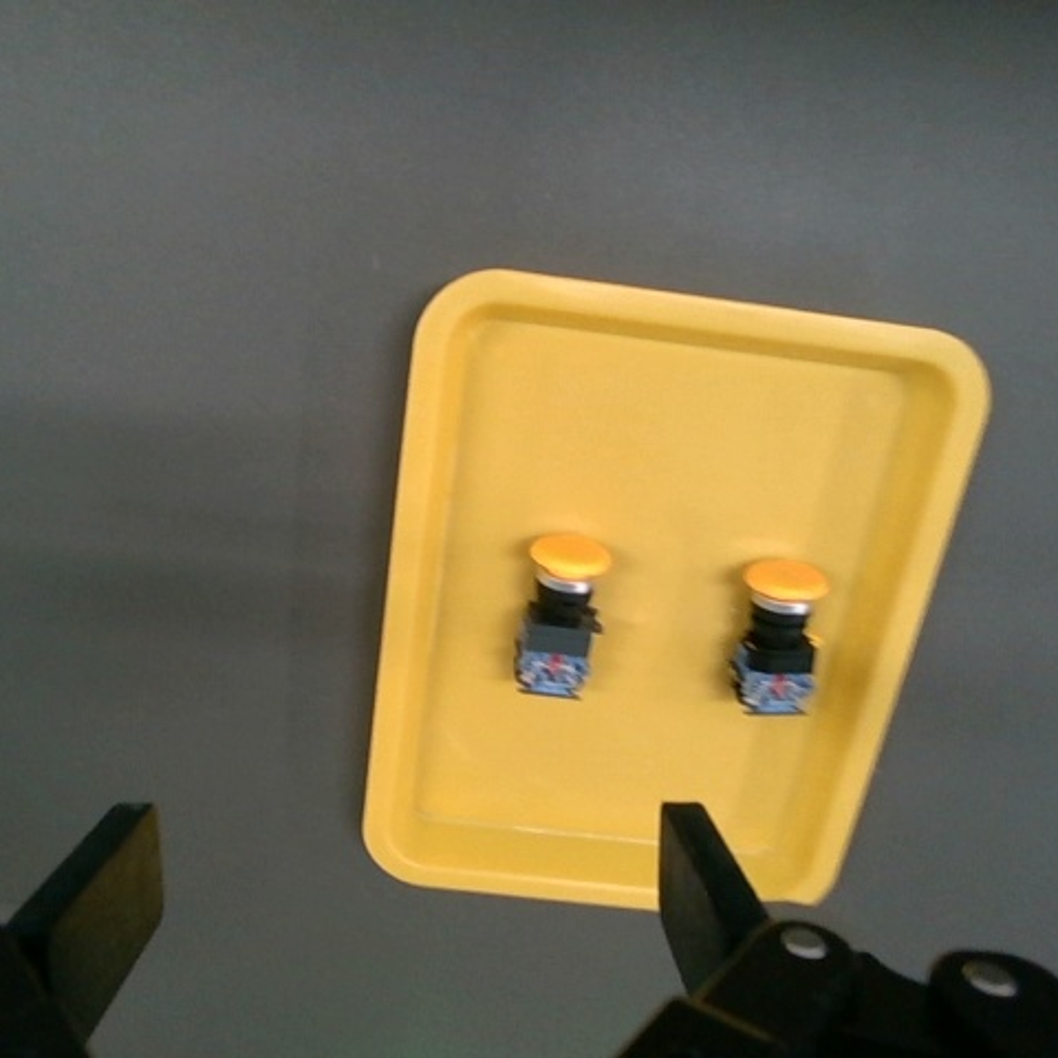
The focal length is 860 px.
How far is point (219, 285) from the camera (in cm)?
40.9
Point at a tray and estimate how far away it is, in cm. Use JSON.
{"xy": [455, 441], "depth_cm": 42.6}
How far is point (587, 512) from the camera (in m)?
0.440
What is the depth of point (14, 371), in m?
0.424
